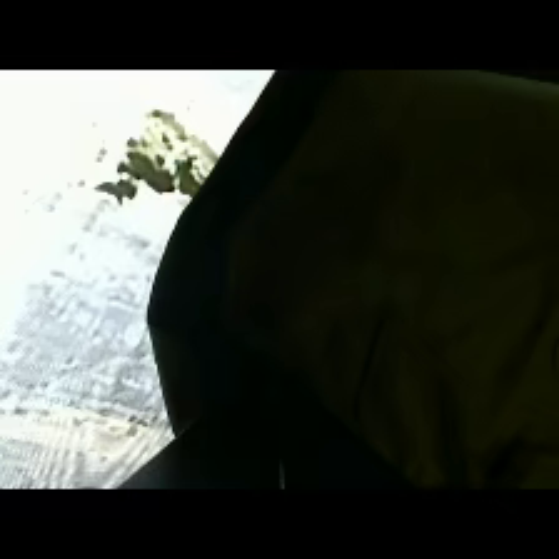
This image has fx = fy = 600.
How far off is the point at (46, 108) from whoever took this picture? Report lengths in mm.
Answer: 134 mm
Let me know whether the point at (213, 143) is farther from the camera than 96 mm. Yes or no?
Answer: yes
Quick one: the point at (103, 393) nearer the lens than the point at (56, 101)? Yes or no?
Answer: no
quick q: the point at (136, 203) under 110 mm from the cam? Yes or no?
Answer: no
